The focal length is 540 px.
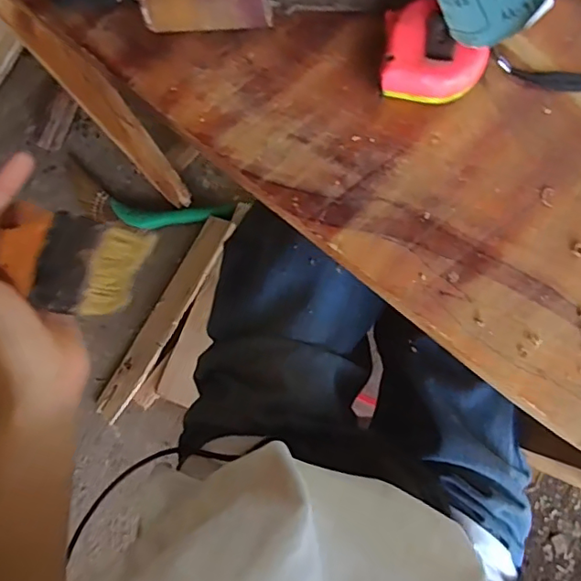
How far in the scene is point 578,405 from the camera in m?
0.32

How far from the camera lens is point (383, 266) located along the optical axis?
350mm

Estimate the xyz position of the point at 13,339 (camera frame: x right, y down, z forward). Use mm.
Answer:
(-152, 27, 316)

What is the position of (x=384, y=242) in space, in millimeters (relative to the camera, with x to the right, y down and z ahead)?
(62, -32, 351)

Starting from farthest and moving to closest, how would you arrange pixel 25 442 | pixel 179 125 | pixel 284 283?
1. pixel 284 283
2. pixel 179 125
3. pixel 25 442

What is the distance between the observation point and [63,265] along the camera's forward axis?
1.085 feet

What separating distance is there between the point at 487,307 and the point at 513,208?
0.07 m

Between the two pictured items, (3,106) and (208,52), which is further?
(3,106)

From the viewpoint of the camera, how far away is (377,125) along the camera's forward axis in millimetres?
363

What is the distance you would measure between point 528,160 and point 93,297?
293 mm

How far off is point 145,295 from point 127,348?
123 mm

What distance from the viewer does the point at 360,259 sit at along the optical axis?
0.35 m

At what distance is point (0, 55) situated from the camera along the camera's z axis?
132.2 cm

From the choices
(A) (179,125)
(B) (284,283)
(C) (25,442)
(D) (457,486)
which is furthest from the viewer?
(B) (284,283)

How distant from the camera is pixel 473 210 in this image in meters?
0.35

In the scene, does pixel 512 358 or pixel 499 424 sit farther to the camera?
pixel 499 424

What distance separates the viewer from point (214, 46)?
378 millimetres

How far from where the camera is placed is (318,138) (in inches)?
14.24

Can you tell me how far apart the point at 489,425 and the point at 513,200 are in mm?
242

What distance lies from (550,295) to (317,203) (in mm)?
163

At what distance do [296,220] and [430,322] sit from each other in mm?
109

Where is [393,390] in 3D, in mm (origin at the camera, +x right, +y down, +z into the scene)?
(119, 113, 613)

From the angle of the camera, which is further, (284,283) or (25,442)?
(284,283)
